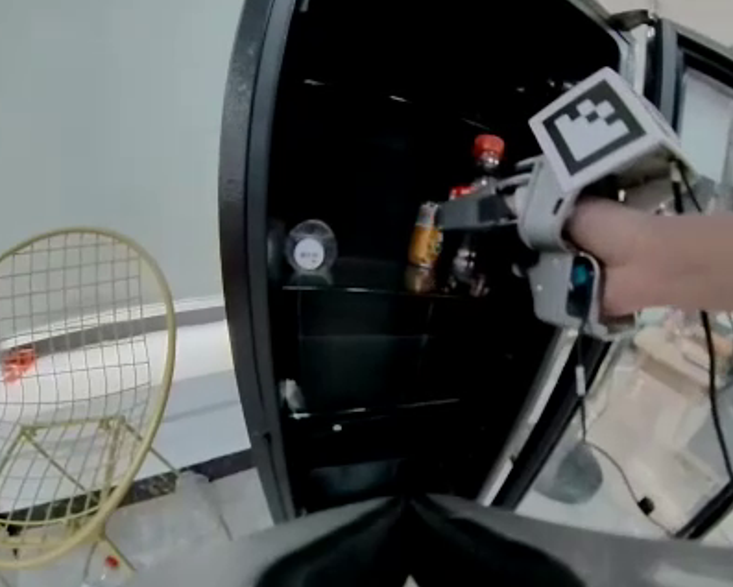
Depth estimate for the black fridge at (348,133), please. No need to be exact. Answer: Roughly 46 centimeters.
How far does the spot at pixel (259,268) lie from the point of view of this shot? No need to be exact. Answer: Approximately 20 centimeters.
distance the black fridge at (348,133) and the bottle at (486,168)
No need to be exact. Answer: About 29 centimeters, straight-line.
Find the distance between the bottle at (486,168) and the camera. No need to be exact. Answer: It's about 26 centimeters away.
